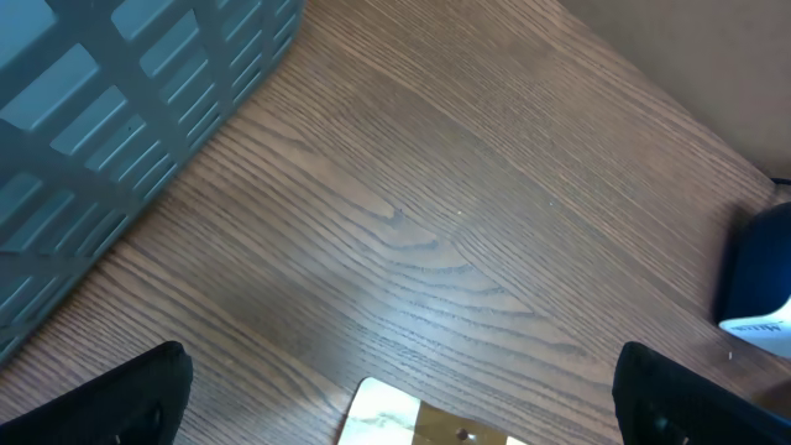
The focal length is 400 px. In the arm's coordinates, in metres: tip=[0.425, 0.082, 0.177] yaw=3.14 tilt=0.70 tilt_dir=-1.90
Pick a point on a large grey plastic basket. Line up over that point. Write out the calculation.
Large grey plastic basket: at (130, 73)
Spot straight below the gripper: (324, 325)
Offset right in the image: about -0.079 m
Offset up in the image: about 0.087 m
Image right, in the arm's axes = (cos(yaw), sin(yaw)) = (cos(3.14), sin(3.14)) = (-1.000, 0.002)
Image up, in the arm's axes = (-sin(yaw), cos(yaw)) = (-0.002, -1.000)
Move = offset right * image right + offset up * image up = -0.079 * (-1.000, 0.002) + 0.087 * (-0.002, -1.000) = (0.079, -0.087) m
Goal = tip + move = (0.425, 0.082) + (0.079, -0.087) = (0.504, -0.005) m
Length of the move = sqrt(0.079^2 + (-0.087)^2) = 0.118 m
Lined up to begin with (within 0.02 m)? 0.118 >= 0.02, so no
